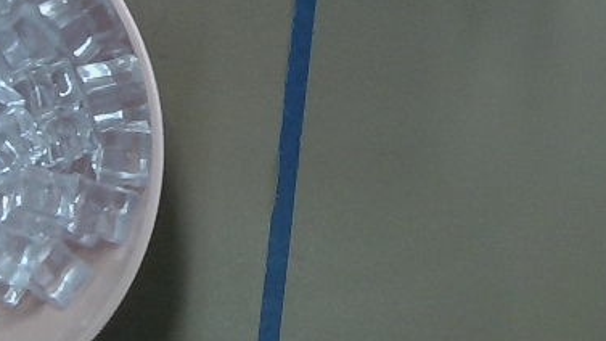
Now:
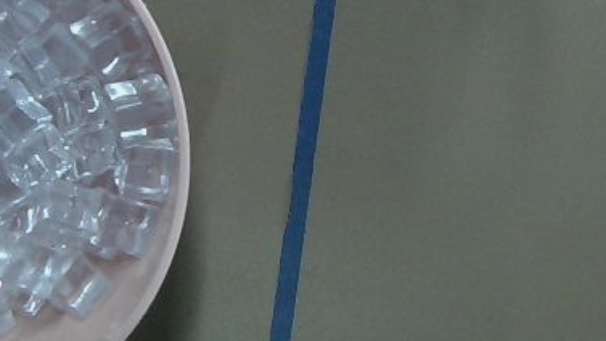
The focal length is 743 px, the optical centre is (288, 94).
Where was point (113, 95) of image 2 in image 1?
[86, 77]
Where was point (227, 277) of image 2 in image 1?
[214, 262]
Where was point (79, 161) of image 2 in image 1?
[53, 146]
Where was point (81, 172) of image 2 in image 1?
[55, 158]
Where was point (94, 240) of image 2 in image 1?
[71, 227]
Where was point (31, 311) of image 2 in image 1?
[12, 301]
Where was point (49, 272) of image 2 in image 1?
[25, 261]
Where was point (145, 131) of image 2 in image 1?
[121, 113]
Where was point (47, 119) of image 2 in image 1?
[19, 104]
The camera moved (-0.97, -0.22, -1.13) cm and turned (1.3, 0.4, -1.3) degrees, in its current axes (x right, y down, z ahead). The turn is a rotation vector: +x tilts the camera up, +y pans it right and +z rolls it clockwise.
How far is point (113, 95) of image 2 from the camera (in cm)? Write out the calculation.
Same point in image 1: (86, 77)
Lens distortion: small
With the camera's turn undone = (86, 77) rotated by (-1.3, -0.4, 1.3) degrees = (81, 89)
Parallax in x = 81 - 113 = -32 px
Pixels from centre = 81 - 288 = -207 px
Depth = (focal length * move right - pixels from centre * move ahead) / parallax = (743 * (-0.97) - (-207) * (-1.13)) / (-32) = (-720.71 - 233.91) / (-32) = -954.62 / (-32) = 29.8 cm
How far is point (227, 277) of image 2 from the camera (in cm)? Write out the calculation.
Same point in image 1: (214, 262)
Lens distortion: small
With the camera's turn undone = (214, 262) rotated by (-1.3, -0.4, 1.3) degrees = (204, 278)
Parallax in x = 204 - 227 = -23 px
Pixels from centre = 204 - 288 = -84 px
Depth = (focal length * move right - pixels from centre * move ahead) / parallax = (743 * (-0.97) - (-84) * (-1.13)) / (-23) = (-720.71 - 94.92) / (-23) = -815.63 / (-23) = 35.5 cm
